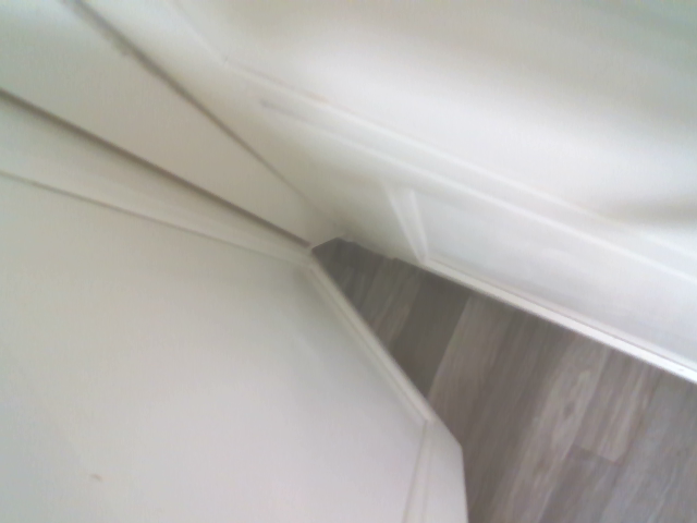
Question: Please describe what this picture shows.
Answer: The picture shows a tilted, slightly blurred close view of white panelled surfaces, resembling doors or cabinetry, with a section of wood-look plank flooring visible between them.

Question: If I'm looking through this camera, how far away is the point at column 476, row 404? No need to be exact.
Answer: 877 mm.

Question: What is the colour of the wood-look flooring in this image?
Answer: Greyish brown

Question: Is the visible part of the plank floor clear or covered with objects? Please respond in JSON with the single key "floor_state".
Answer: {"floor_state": "clear"}

